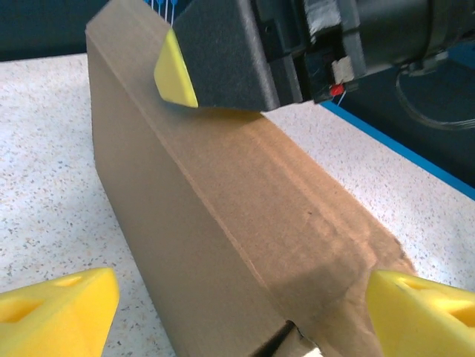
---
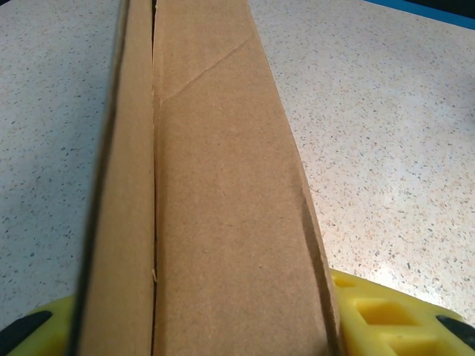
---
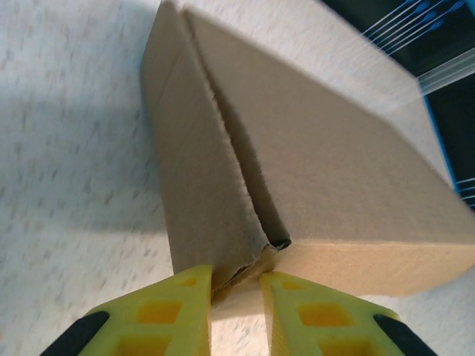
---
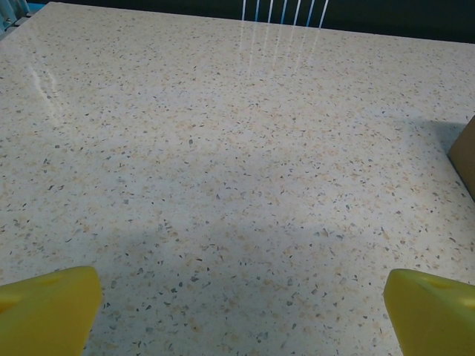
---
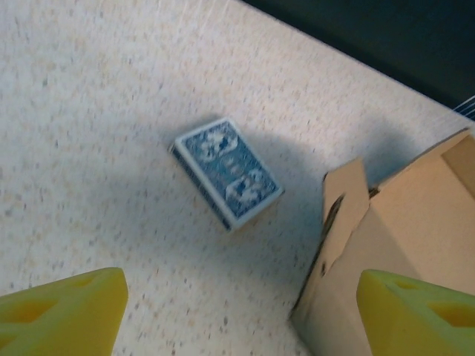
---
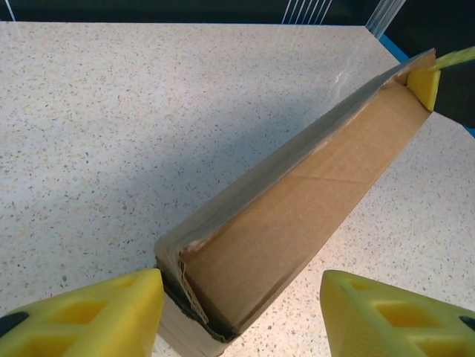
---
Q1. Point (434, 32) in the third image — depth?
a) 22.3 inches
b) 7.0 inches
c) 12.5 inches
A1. a)

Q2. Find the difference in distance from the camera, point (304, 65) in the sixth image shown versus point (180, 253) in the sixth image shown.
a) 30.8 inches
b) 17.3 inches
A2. b)

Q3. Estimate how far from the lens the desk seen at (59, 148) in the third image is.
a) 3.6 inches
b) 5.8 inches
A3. b)

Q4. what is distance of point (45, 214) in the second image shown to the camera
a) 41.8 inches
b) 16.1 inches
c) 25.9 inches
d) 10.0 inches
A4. d)

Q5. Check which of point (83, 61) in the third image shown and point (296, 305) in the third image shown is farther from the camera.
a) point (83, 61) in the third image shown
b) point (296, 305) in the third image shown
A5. a)

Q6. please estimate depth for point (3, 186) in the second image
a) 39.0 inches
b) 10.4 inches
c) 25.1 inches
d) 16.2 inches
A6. b)

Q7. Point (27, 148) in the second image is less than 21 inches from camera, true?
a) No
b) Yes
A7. b)

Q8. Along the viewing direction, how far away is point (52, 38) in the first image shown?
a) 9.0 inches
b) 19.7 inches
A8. b)

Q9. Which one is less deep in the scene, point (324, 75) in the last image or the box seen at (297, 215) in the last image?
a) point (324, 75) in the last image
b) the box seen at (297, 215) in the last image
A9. b)

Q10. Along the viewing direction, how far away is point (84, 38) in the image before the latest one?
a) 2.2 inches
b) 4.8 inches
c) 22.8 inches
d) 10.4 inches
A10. d)

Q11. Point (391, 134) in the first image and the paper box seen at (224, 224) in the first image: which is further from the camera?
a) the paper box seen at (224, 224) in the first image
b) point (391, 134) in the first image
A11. b)

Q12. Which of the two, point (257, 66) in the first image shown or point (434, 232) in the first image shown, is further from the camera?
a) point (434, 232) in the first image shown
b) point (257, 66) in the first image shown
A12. a)

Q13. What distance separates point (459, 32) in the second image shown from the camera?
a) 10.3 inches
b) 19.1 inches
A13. b)

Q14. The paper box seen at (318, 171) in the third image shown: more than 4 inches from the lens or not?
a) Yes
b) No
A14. a)

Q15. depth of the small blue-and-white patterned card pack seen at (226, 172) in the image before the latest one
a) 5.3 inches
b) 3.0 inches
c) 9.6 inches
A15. c)

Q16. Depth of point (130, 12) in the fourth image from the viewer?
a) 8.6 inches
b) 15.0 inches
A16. b)

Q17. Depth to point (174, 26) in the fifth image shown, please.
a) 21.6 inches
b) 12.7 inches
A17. b)

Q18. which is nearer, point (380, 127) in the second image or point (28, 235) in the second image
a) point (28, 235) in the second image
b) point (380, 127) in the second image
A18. a)

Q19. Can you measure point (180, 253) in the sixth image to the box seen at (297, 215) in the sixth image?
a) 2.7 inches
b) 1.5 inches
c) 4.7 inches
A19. a)

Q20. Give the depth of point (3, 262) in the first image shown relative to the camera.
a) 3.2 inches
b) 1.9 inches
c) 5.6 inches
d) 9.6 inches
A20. d)

